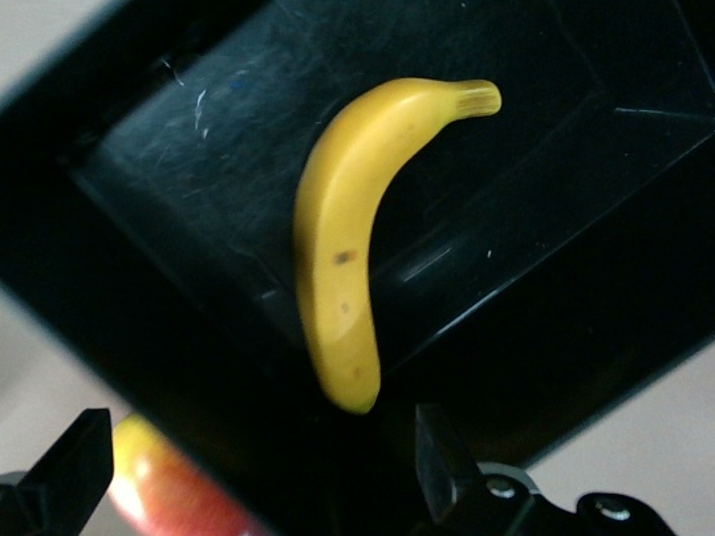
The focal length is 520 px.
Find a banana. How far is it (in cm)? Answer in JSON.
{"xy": [389, 124], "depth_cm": 23.6}
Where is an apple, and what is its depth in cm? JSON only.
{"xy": [158, 490], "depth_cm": 26.7}
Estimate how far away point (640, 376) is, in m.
0.212
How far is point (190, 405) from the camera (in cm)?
21.8
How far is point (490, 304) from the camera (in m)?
0.305
